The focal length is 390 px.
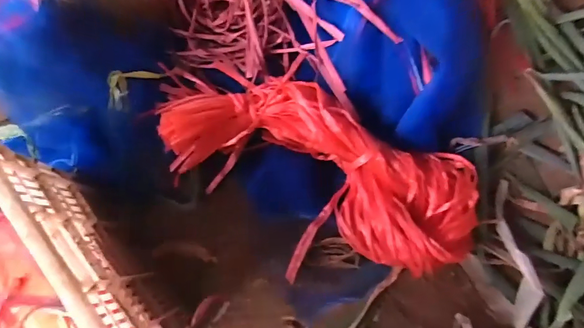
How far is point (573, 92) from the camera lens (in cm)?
72.8

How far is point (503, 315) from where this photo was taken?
0.665 m

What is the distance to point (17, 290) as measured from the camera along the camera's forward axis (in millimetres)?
491

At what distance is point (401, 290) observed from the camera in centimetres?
67.7

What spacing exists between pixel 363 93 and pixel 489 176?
0.280m

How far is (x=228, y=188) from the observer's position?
687mm

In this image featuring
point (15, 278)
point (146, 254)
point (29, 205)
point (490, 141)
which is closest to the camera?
point (29, 205)

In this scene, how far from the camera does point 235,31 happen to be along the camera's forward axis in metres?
0.718

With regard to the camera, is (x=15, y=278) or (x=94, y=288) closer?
(x=94, y=288)

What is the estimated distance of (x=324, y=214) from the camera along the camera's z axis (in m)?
0.655

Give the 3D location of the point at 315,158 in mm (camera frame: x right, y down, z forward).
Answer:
(41, -9, 684)

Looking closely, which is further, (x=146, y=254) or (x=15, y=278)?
(x=146, y=254)

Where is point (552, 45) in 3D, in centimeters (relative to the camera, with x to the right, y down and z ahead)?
(50.4, -22.9, 75.2)

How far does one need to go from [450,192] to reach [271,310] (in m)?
0.358

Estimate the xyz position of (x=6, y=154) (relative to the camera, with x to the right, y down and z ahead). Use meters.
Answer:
(-0.335, -0.011, 0.458)

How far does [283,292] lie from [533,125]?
567 mm

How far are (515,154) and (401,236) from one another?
11.60 inches

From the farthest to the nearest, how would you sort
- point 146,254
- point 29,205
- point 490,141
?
point 490,141 > point 146,254 > point 29,205

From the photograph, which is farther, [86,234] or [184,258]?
[184,258]

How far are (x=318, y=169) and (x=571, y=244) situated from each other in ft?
1.524

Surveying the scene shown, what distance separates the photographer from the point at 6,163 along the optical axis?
444 millimetres

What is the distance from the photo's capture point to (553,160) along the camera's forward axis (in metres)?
0.732

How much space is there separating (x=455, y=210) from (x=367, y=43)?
31.2cm
